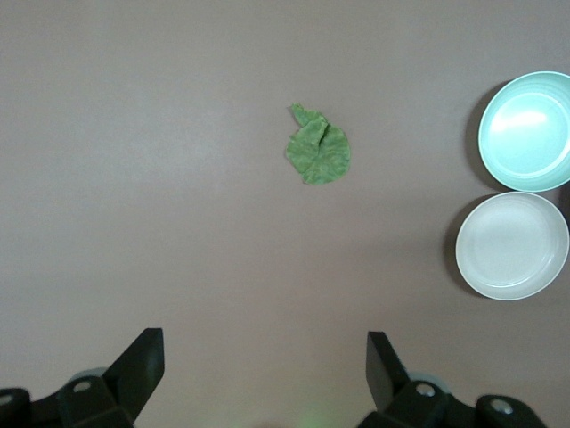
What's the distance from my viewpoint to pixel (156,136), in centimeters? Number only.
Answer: 62
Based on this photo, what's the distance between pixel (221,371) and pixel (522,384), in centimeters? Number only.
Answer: 59
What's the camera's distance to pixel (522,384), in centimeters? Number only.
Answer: 67
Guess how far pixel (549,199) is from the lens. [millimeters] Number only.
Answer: 617
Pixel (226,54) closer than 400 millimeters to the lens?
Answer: No
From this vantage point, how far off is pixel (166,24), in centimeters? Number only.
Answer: 59
